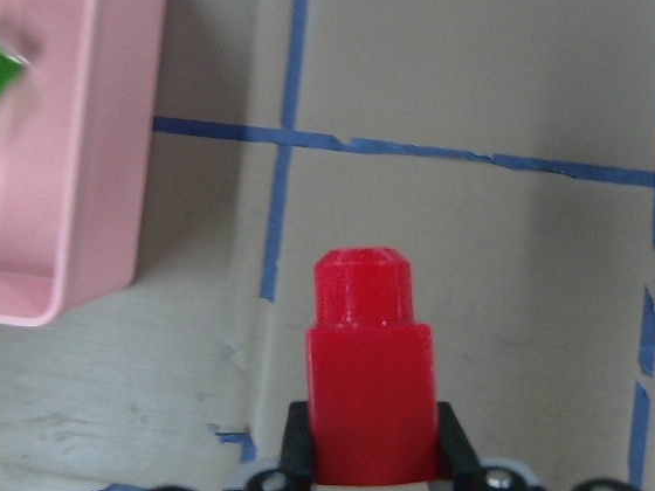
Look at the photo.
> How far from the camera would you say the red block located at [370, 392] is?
Approximately 14.0 cm.
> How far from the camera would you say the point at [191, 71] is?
Approximately 34.6 cm.
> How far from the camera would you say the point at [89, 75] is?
Approximately 25.2 cm.
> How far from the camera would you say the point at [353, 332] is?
Approximately 14.3 cm.
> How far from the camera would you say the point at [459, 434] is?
Approximately 13.7 cm.
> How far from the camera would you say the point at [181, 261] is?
Approximately 34.7 cm.
